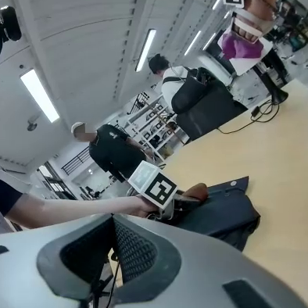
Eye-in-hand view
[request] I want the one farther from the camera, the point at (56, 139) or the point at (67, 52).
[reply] point at (56, 139)
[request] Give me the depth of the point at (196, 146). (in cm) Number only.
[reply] 91
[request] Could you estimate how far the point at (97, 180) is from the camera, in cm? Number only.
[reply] 363
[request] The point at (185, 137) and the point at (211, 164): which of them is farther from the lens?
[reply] point at (185, 137)
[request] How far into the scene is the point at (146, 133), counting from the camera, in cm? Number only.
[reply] 363
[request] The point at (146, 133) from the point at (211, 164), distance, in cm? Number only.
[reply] 319
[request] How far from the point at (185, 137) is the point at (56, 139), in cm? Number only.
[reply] 432
